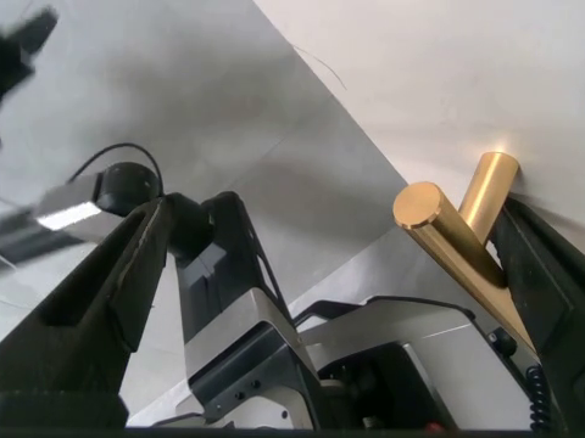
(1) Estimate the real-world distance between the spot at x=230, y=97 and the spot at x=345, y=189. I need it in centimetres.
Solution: 32.6 centimetres.
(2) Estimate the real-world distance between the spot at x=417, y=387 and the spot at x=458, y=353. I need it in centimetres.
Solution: 10.5 centimetres.
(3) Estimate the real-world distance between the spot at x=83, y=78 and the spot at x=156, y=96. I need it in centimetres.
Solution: 11.7 centimetres.
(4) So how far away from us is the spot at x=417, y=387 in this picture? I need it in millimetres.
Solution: 716 millimetres.
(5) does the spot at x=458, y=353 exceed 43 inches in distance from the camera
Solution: No.
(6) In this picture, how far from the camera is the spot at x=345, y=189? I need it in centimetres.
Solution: 88.0 centimetres.
